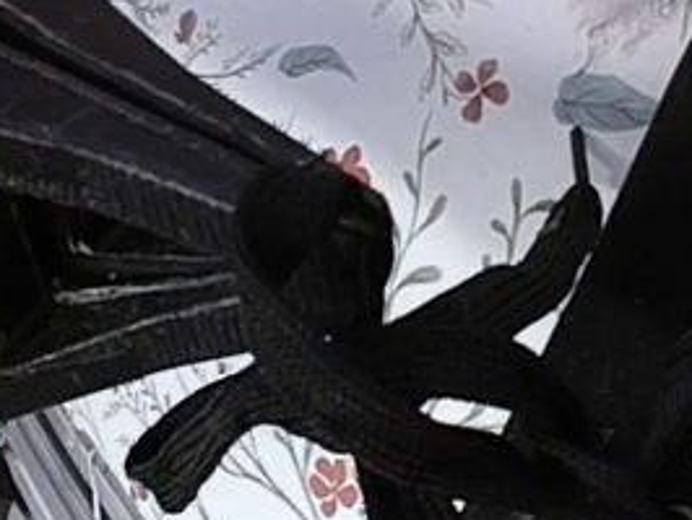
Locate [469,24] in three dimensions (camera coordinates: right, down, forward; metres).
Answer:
(0.028, -0.055, 0.201)

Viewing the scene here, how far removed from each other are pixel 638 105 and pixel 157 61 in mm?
99

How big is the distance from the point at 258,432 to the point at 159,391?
0.05m

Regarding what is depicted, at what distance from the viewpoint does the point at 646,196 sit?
13.5 centimetres

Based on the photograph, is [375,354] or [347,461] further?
[347,461]

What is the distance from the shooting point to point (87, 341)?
0.417 feet

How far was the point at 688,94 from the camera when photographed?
0.13 m

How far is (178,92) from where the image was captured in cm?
11.4

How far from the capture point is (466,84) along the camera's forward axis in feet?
0.66

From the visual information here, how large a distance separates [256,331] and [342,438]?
15 millimetres

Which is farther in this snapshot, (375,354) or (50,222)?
(50,222)

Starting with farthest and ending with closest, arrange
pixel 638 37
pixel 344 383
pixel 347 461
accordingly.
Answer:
pixel 347 461, pixel 638 37, pixel 344 383

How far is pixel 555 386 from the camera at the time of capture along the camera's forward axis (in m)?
0.11

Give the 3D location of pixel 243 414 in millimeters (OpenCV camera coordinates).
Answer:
(-14, 20, 116)

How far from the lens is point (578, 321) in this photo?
5.44 inches

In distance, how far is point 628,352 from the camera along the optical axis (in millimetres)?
127

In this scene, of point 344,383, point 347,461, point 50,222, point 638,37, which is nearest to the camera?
point 344,383

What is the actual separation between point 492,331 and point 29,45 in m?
0.07

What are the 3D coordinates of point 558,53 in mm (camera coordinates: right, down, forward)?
(45, -45, 183)

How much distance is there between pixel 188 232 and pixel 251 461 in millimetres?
148

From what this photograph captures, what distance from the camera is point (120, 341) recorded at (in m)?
0.12

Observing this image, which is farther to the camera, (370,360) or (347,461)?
(347,461)
